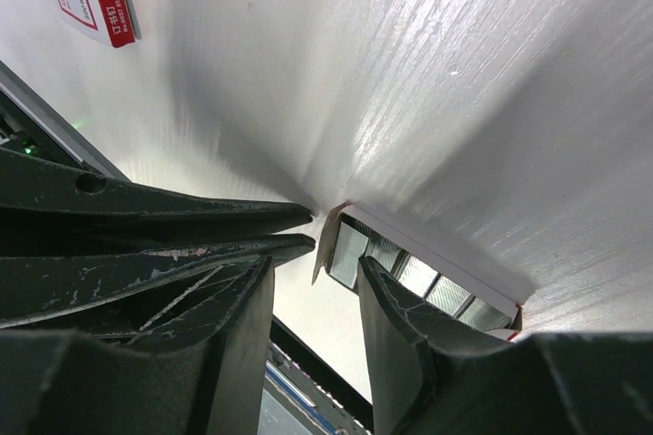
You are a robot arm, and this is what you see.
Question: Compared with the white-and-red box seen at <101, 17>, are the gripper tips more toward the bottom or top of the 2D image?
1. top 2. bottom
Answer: 2

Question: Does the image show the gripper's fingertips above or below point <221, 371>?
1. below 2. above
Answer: 2

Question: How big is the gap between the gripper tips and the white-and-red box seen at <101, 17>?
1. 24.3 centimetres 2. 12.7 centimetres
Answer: 2

